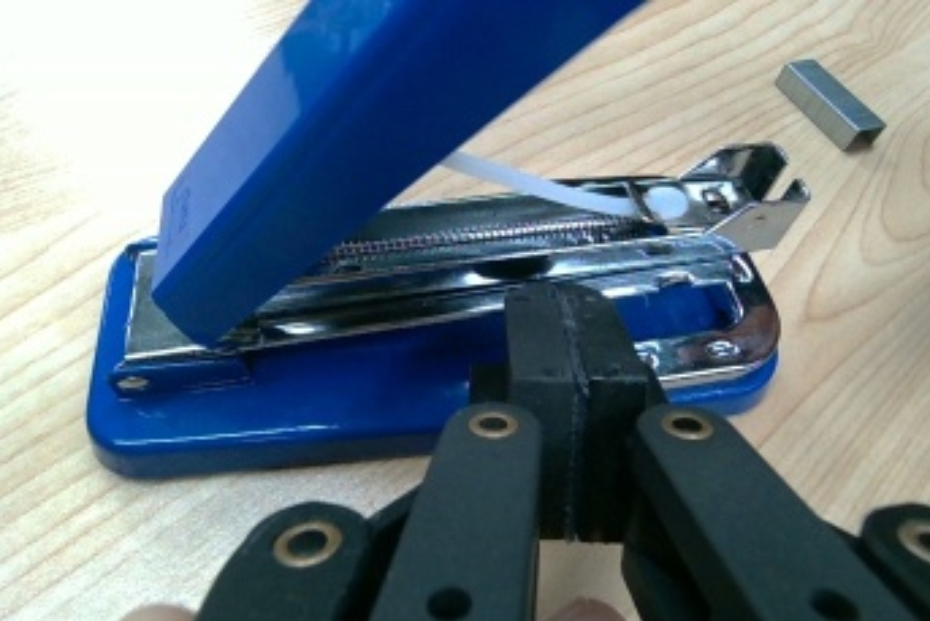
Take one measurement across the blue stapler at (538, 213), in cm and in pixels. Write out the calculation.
Physical size ≈ 13.1 cm
Endpoints: (127, 248), (806, 191)
Size in the image = √((806 − 127)² + (248 − 191)²) = 681 px
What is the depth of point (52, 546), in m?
0.10
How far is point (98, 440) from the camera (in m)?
0.10
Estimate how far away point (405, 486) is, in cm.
10.9
